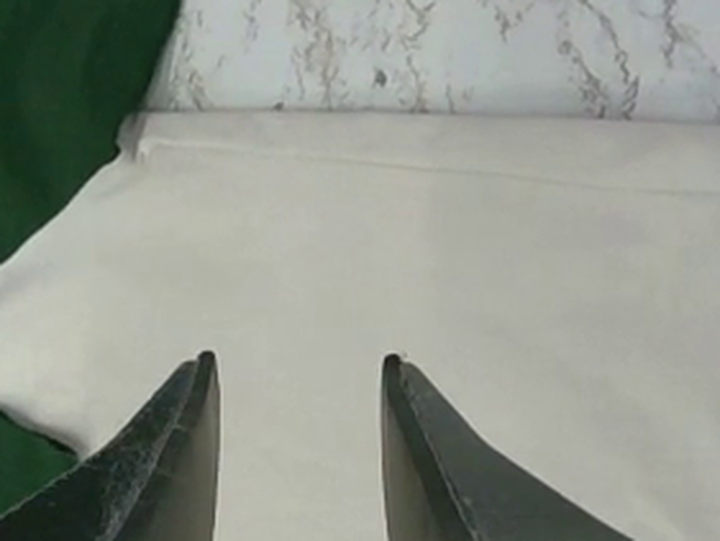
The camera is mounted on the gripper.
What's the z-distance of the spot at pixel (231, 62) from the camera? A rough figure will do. 332 millimetres
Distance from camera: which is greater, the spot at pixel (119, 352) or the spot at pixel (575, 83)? the spot at pixel (119, 352)
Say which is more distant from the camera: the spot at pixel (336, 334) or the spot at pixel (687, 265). the spot at pixel (336, 334)
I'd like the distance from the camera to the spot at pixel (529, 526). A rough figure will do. 88 millimetres
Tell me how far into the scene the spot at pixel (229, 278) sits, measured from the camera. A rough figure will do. 327 millimetres
